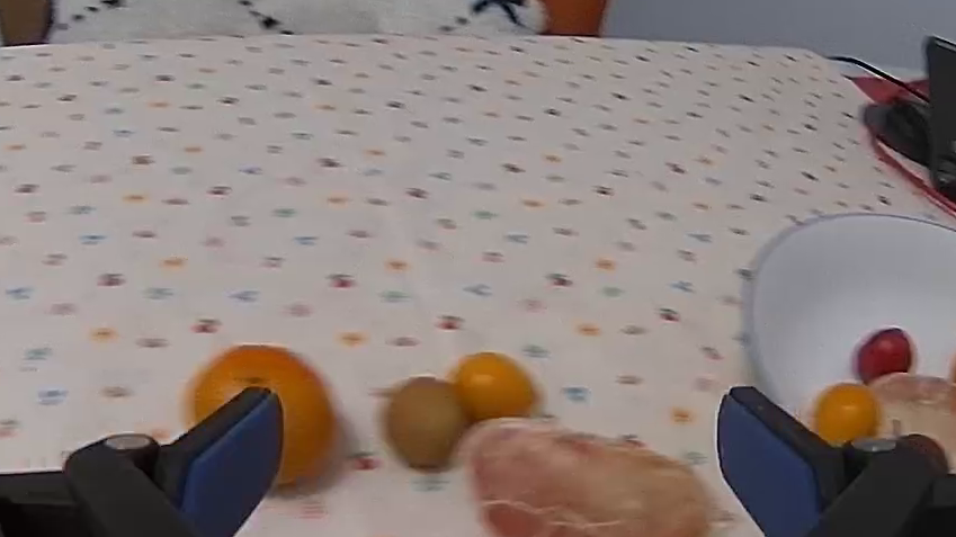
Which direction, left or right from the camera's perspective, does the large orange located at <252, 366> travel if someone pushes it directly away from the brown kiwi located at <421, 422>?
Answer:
left
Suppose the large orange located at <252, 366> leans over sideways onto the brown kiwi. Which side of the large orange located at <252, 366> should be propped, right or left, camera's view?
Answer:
right
